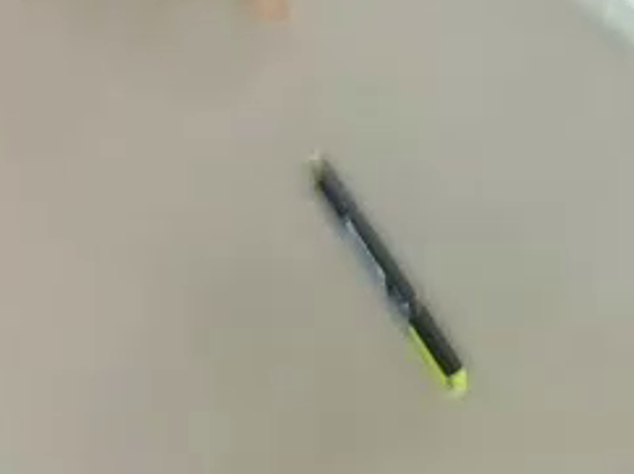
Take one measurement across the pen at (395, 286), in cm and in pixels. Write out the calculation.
Real size ≈ 13.5 cm
Edges: (313, 161), (464, 390)
Size in the image = √((464 - 313)² + (390 - 161)²) = 274 px
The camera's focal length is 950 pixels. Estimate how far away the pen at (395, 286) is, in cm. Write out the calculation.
Distance from the camera = focal length × real size / size in the image = 950 × 13.5 / 274 = 46.8 cm
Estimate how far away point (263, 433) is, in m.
0.471
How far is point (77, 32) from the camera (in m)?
0.457
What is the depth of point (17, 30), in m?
0.458
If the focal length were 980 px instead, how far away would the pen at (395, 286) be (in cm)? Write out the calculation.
Distance from the camera = focal length × real size / size in the image = 980 × 13.5 / 274 = 48.3 cm
